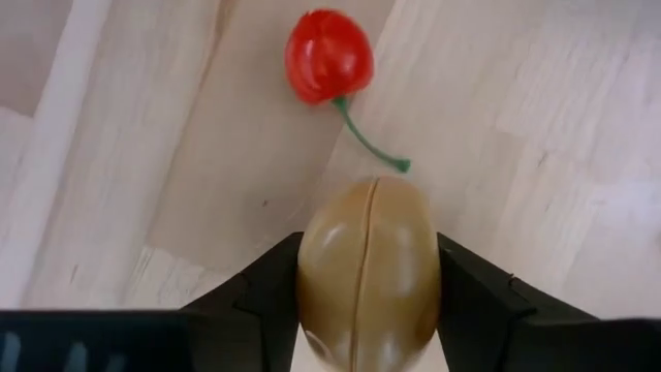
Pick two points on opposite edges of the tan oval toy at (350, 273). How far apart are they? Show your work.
Physical size ≈ 3.4 cm
Opposite edges: (296, 273), (440, 273)
Size in the image = 440 - 296 = 144 px
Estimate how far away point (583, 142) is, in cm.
11.3
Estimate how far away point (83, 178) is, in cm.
10.7
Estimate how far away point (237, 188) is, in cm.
10.9
